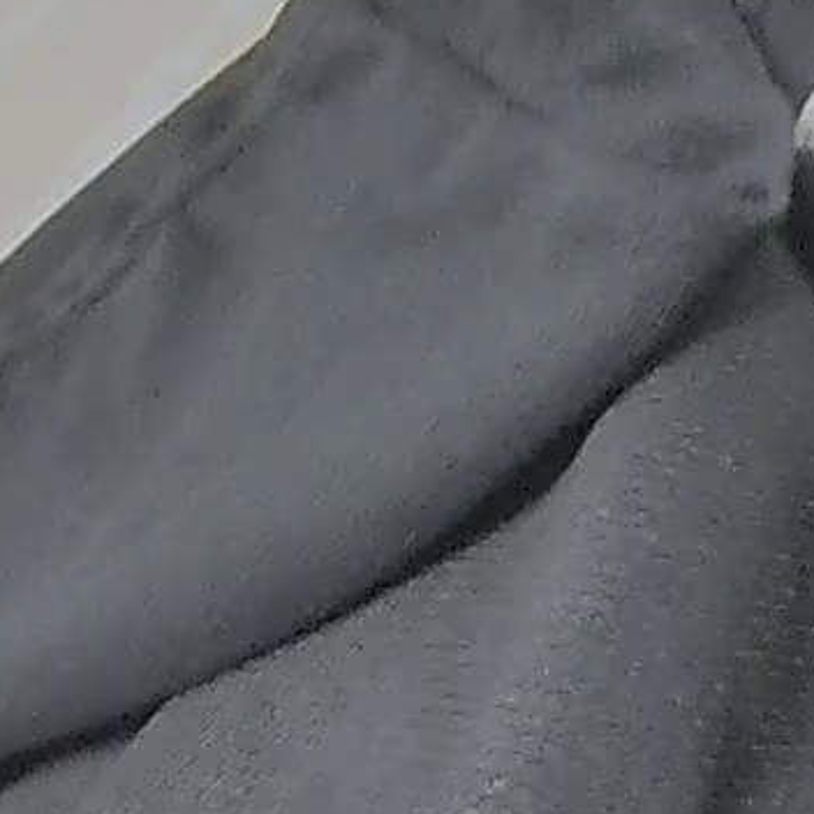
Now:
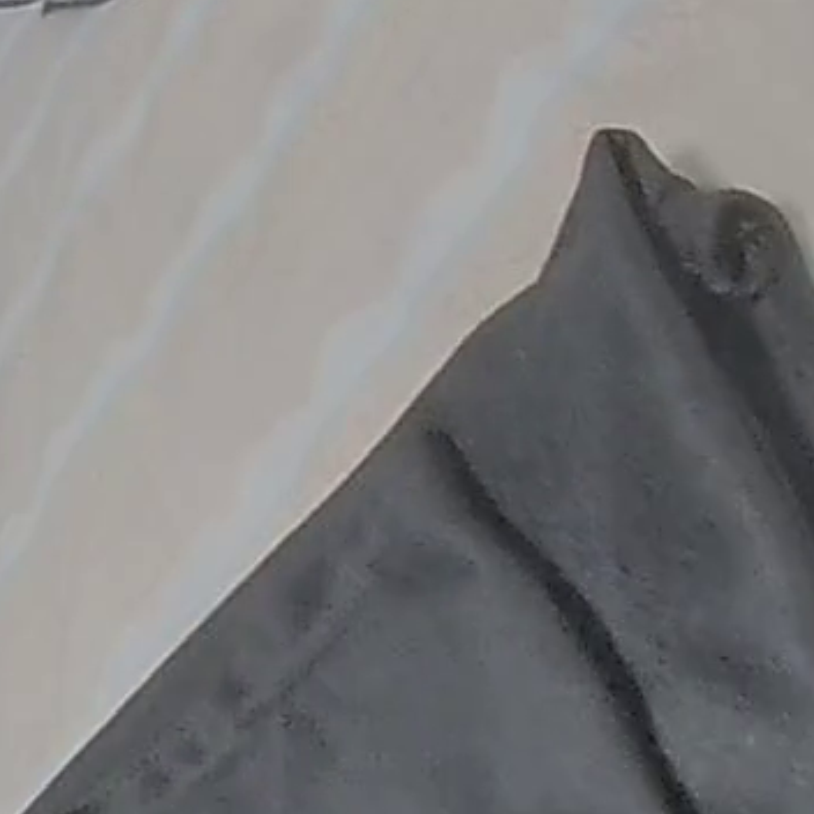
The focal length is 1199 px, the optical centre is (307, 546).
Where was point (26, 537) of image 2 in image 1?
out of view
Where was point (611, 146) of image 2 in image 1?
out of view
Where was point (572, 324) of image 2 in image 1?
out of view
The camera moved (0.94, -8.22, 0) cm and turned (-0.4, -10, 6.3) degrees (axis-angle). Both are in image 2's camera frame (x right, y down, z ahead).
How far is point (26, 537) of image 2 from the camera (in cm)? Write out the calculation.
Match in image 1: out of view, so can't triangulate
Depth ≈ 31.1 cm
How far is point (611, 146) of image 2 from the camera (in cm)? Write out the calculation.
Match in image 1: out of view, so can't triangulate
Depth ≈ 17.0 cm
